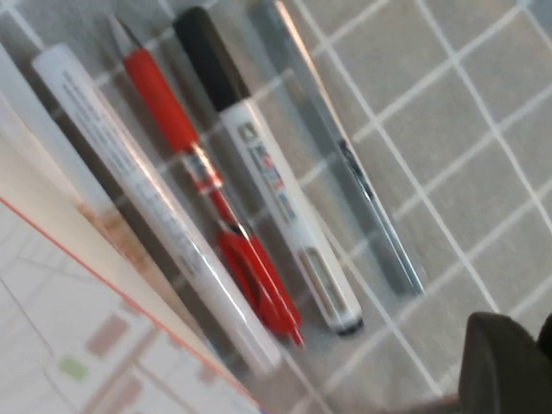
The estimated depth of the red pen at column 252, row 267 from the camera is 24.0 cm.
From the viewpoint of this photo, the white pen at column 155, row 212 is 22.4 cm away.
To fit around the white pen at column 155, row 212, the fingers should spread 1.4 cm.
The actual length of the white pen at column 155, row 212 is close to 15.1 cm.
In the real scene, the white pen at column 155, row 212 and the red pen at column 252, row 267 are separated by 4.5 cm, point to point.
